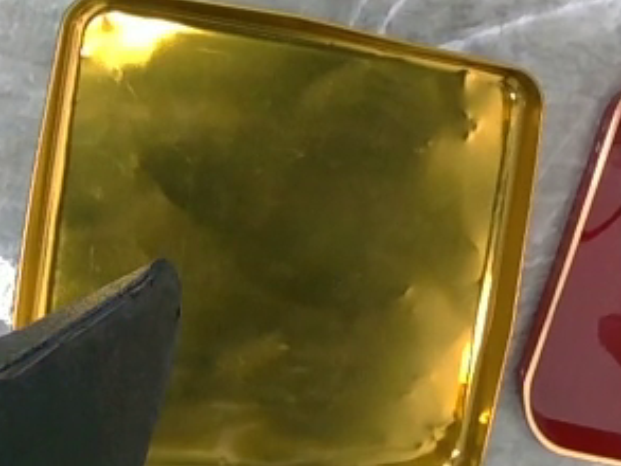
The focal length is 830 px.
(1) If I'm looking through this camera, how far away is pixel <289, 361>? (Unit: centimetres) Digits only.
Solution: 32.1
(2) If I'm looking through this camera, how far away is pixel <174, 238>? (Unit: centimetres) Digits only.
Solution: 30.3
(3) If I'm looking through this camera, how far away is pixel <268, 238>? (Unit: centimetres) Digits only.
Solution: 31.1
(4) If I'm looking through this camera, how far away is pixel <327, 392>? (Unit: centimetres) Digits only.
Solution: 32.6
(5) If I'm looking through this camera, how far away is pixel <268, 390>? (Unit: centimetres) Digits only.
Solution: 32.1
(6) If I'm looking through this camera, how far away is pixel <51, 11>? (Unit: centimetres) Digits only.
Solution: 28.3
